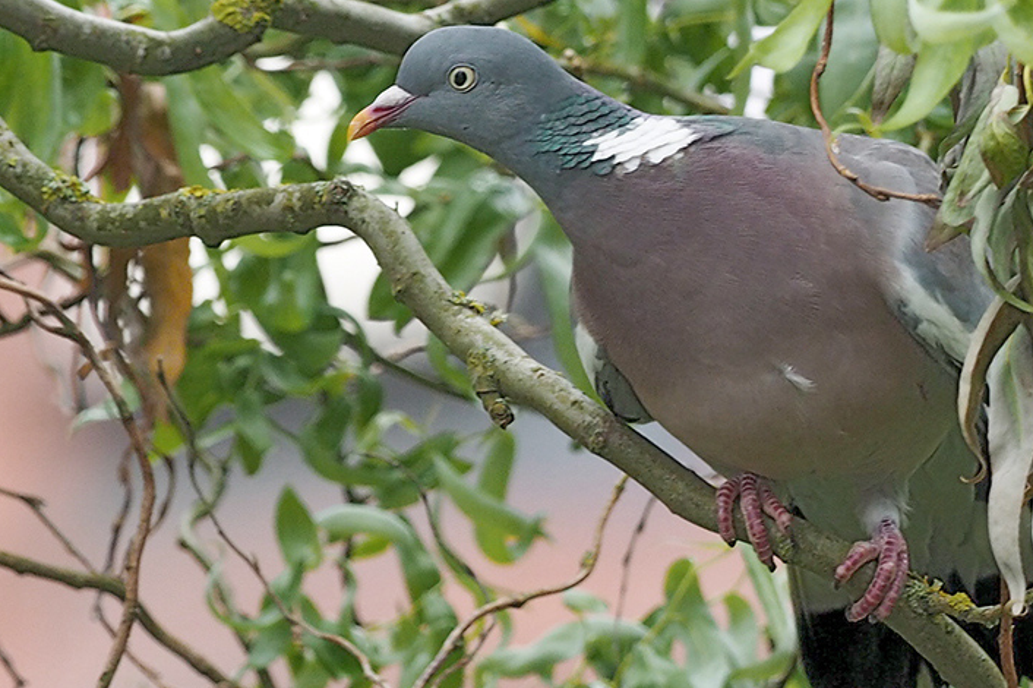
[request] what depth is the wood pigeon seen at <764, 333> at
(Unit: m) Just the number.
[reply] 1.131
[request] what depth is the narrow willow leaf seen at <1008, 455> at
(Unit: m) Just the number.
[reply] 0.846
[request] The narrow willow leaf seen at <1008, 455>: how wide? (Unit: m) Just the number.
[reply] 0.014
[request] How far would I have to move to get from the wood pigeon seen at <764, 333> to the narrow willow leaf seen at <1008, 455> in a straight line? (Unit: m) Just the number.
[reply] 0.289
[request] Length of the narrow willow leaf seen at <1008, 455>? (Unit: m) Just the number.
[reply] 0.085
